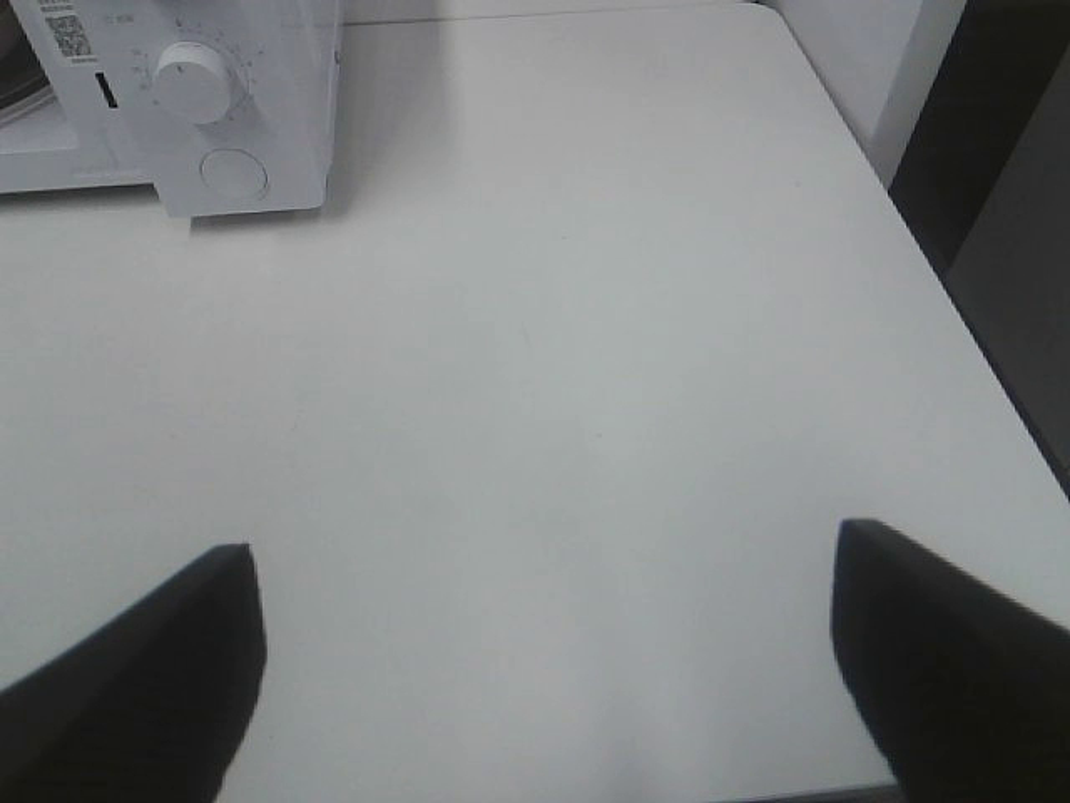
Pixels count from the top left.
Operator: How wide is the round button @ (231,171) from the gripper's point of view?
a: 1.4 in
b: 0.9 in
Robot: a
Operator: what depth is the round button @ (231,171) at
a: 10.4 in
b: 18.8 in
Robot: b
